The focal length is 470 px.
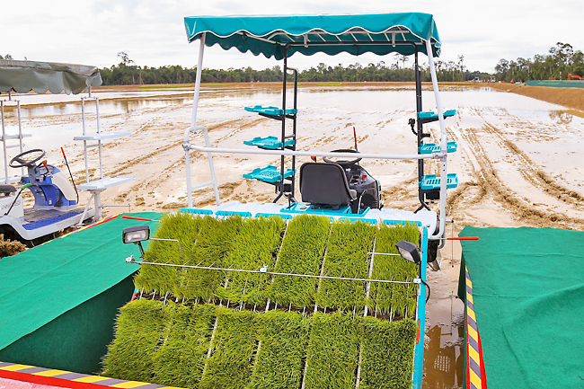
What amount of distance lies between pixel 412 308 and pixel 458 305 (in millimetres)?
2088

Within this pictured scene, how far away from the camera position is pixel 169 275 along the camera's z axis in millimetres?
3234

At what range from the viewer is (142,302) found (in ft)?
10.3

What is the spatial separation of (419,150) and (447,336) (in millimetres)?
2079

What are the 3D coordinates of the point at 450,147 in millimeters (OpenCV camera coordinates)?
(1543, -455, 4531)

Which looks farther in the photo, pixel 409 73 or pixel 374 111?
pixel 409 73

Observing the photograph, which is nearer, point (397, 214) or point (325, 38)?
point (397, 214)

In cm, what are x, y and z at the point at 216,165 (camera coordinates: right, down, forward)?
(-189, -72, 1173)

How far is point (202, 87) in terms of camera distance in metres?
48.7

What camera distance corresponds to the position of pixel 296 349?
110 inches

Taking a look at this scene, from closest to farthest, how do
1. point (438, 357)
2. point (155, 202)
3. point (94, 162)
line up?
point (438, 357), point (155, 202), point (94, 162)

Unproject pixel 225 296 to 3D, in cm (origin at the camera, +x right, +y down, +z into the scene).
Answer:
(-44, 68, 308)

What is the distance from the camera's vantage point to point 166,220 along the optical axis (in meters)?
3.55

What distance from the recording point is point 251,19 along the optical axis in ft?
13.9

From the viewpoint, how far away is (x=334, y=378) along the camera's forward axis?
265cm

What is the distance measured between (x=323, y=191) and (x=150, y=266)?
5.92ft

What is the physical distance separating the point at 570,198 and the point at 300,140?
26.2 ft

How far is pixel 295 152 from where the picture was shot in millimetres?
4305

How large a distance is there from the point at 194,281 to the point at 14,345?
1189 millimetres

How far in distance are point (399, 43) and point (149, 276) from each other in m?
4.00

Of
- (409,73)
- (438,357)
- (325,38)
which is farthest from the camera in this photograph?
(409,73)

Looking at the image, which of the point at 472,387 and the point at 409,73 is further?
the point at 409,73

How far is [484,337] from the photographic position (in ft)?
9.53
